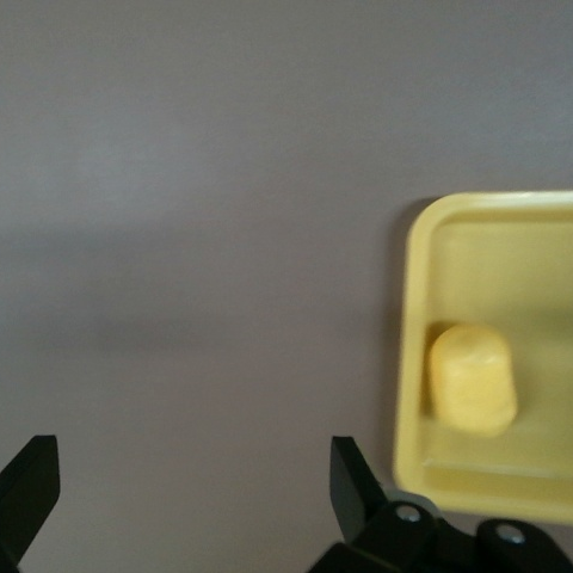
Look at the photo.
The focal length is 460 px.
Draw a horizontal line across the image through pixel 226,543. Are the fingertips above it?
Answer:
yes
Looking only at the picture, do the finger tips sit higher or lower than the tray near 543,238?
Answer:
lower
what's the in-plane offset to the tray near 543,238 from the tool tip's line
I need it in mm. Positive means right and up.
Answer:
[+258, +86]
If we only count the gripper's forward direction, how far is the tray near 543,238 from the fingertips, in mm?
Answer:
201
